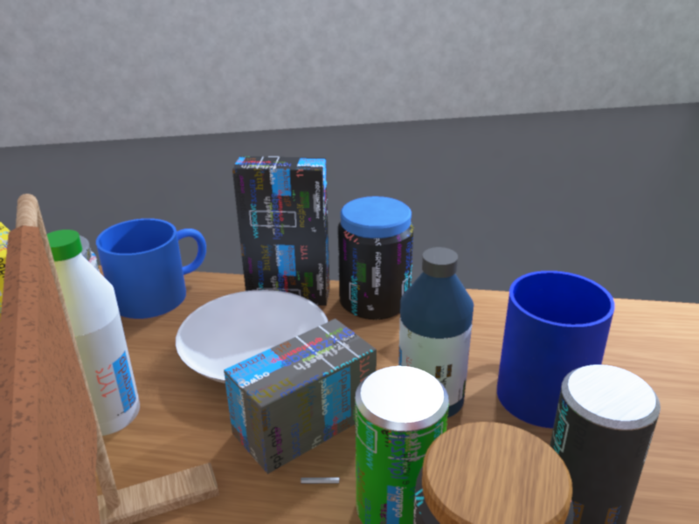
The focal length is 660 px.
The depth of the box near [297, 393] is 53.9 cm.
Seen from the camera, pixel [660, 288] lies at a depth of 227.9 cm.
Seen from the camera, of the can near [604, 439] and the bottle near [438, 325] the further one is the bottle.
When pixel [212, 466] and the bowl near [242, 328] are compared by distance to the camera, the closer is pixel [212, 466].
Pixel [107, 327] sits 55.7 cm from the camera.
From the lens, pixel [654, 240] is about 257.9 cm away.
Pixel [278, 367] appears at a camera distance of 56.1 cm.
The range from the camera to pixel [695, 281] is 231.6 cm.
